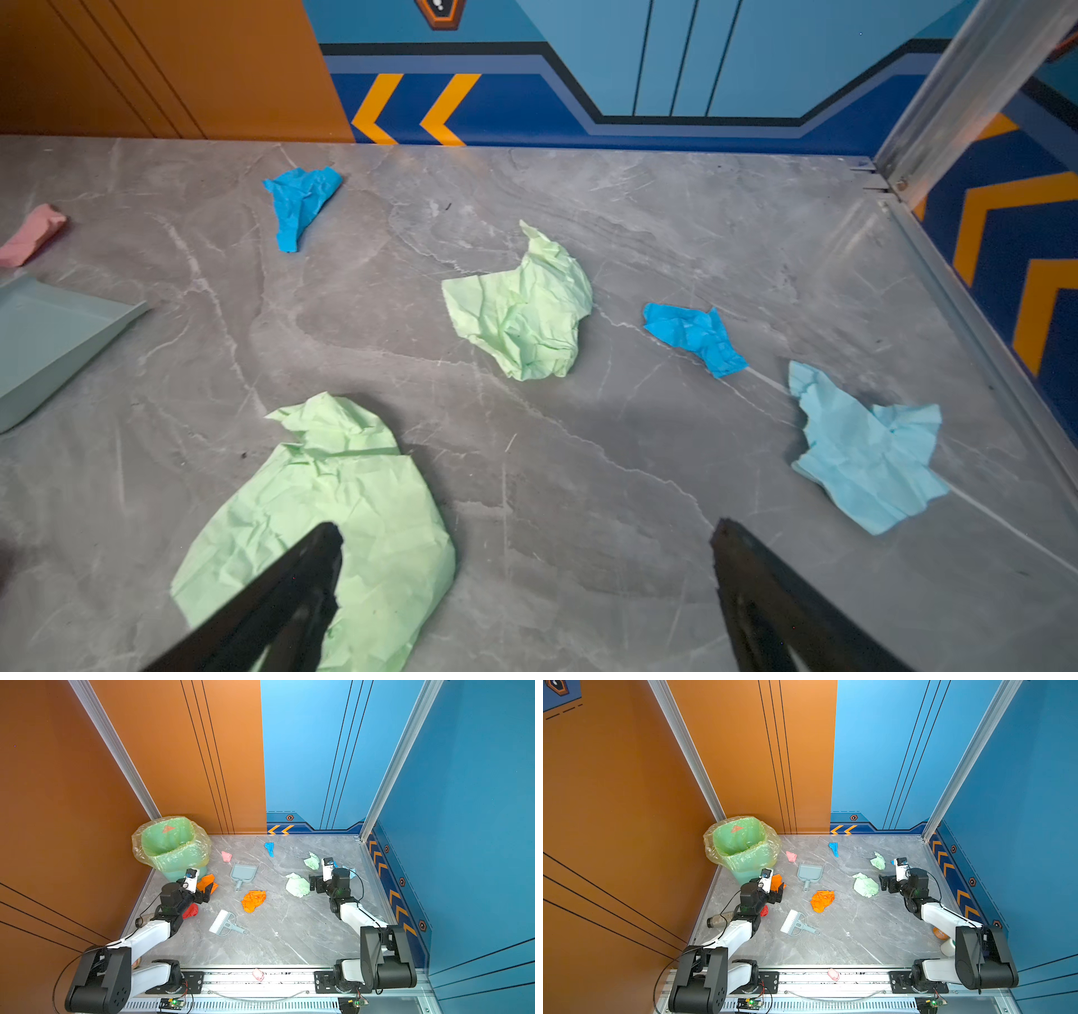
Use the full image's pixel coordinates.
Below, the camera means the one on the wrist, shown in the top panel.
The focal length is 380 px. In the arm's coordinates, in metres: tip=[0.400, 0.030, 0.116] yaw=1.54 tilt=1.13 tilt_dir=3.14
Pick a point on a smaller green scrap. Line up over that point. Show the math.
Smaller green scrap: pixel (526, 309)
Spot straight below the gripper: (533, 585)
Offset right in the image: about -0.001 m
Offset up in the image: about 0.131 m
Image right, in the arm's axes = (cos(yaw), sin(yaw)) = (cos(1.54), sin(1.54)) = (0.031, 1.000)
Image up, in the arm's axes = (-sin(yaw), cos(yaw)) = (-1.000, 0.031)
Move = offset right * image right + offset up * image up = -0.001 * (0.031, 1.000) + 0.131 * (-1.000, 0.031) = (-0.131, 0.003) m
Goal = tip + move = (0.400, 0.030) + (-0.131, 0.003) = (0.269, 0.033) m
Length of the move = sqrt((-0.131)^2 + 0.003^2) = 0.131 m
Lined up before moving (within 0.02 m)? 0.131 >= 0.02, so no
